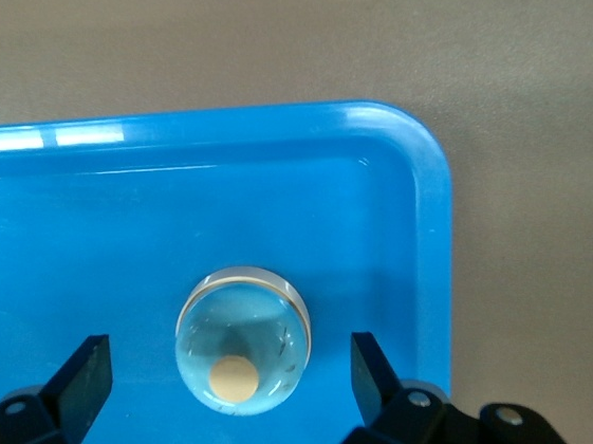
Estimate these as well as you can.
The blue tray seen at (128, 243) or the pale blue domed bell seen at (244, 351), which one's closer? The pale blue domed bell.
